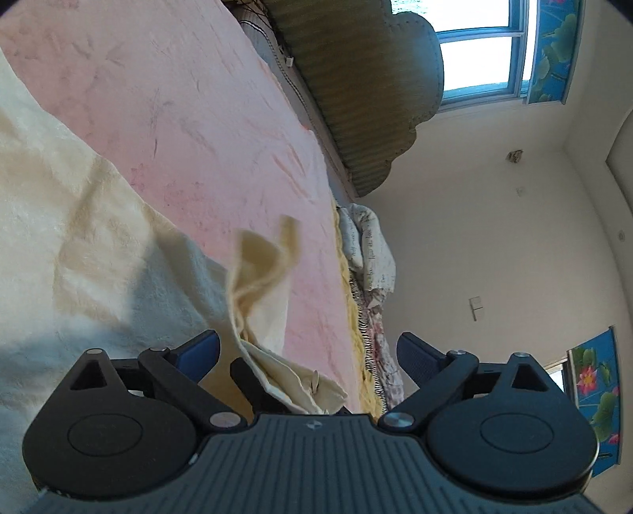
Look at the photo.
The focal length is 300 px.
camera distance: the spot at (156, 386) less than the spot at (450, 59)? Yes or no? Yes
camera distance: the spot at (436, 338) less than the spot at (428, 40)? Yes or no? No
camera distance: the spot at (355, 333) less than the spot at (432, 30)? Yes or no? Yes
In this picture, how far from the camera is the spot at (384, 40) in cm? 118.4
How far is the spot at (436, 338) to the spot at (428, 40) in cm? 188.4
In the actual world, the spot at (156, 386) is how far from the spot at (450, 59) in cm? 208.8
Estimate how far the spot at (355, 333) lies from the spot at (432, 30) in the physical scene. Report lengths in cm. 157.3
